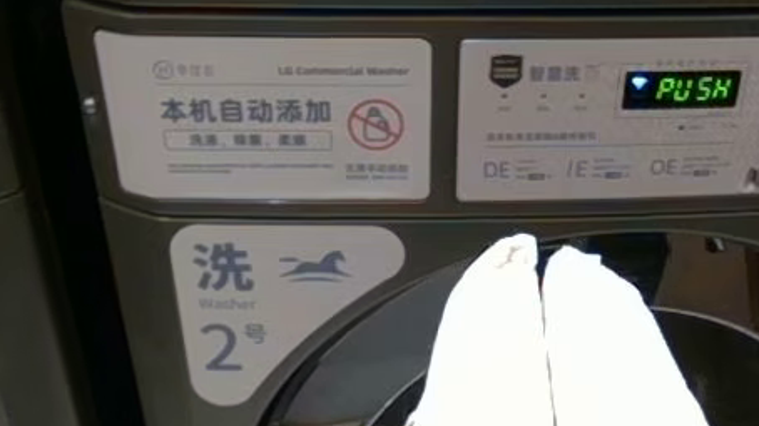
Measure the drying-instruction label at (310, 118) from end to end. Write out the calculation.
Real span ≈ 18.9 cm
Endpoints: (107, 114), (430, 121)
Span in the image = √((430 − 107)² + (121 − 114)²) = 323 px
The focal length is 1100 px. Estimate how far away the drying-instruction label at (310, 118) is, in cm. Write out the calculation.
Depth = focal length × real span / span in the image = 1100 × 18.9 / 323 = 64.4 cm
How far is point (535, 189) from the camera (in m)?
0.68
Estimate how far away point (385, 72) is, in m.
0.63
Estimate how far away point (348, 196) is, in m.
0.68
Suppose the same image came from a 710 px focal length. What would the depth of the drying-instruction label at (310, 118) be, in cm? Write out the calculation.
Depth = focal length × real span / span in the image = 710 × 18.9 / 323 = 41.5 cm
